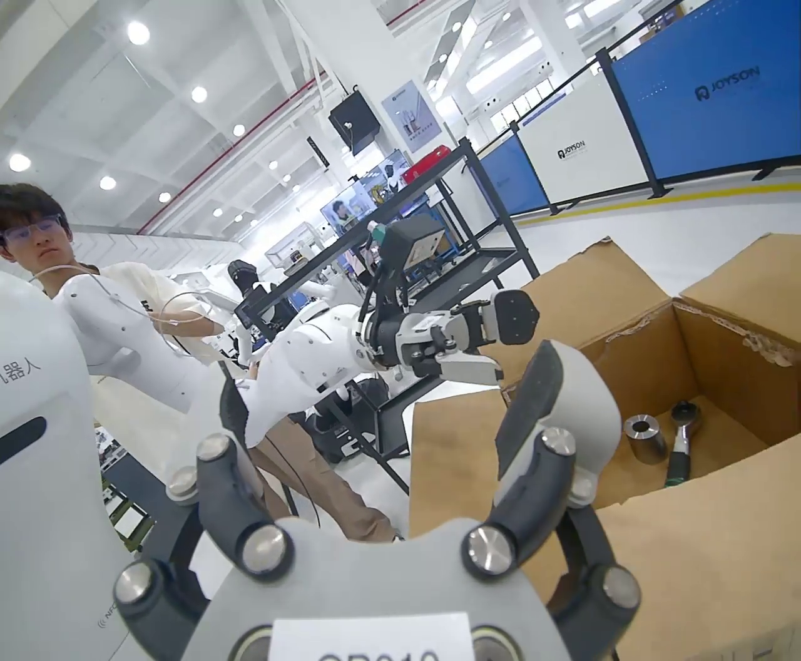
Can the hand, opened 0.019 m, get around the short metal cylinder? No.
Please tell me how long the short metal cylinder is. (Unit: m) 0.062 m.
Give me the range from the camera to the wrench. (Unit: m) 0.344 m.
